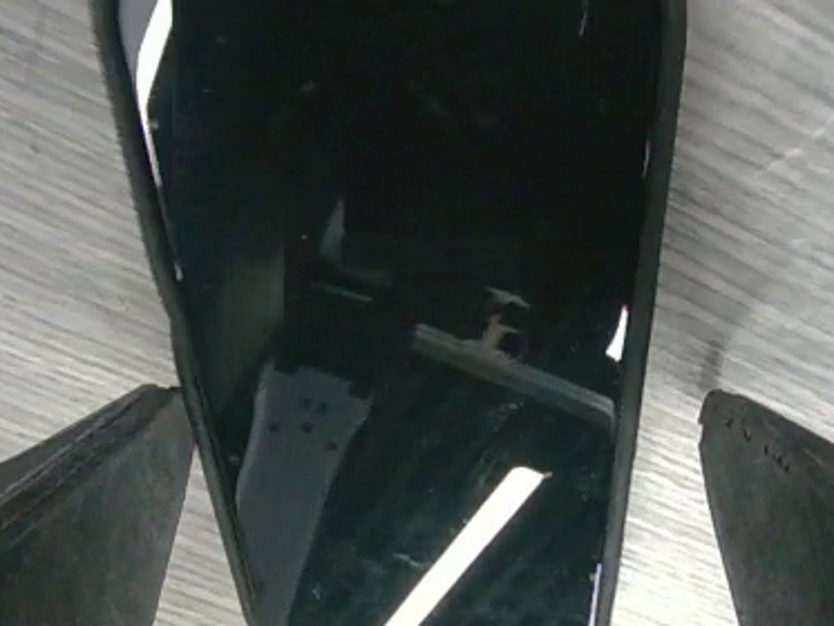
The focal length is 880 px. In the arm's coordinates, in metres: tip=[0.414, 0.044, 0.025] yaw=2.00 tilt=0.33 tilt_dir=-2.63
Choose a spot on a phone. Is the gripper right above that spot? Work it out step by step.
Phone: pixel (396, 106)
Where the gripper would land: (445, 407)
Error right in the picture ~ -0.006 m
Error up in the picture ~ 0.054 m
Picture right, in the arm's axes = (cos(yaw), sin(yaw)) = (cos(2.00), sin(2.00)) = (-0.416, 0.909)
Picture up, in the arm's axes = (-sin(yaw), cos(yaw)) = (-0.909, -0.416)
Move = error right * picture right + error up * picture up = -0.006 * (-0.416, 0.909) + 0.054 * (-0.909, -0.416) = (-0.047, -0.028) m
New position = tip + move = (0.414, 0.044) + (-0.047, -0.028) = (0.367, 0.016) m
Length of the move = sqrt((-0.047)**2 + (-0.028)**2) = 0.055 m
Lined up (within 0.02 m)? 0.055 >= 0.02, so no
